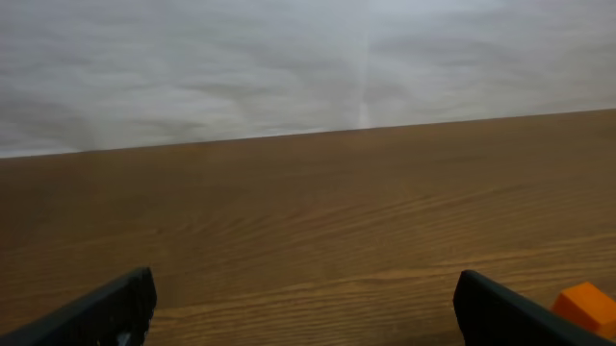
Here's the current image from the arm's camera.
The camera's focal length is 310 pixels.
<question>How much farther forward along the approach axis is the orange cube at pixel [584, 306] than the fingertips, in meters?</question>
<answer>About 0.086 meters.</answer>
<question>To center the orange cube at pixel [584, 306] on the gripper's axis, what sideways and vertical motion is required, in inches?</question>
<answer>Right 7.6 inches / down 4.1 inches.</answer>
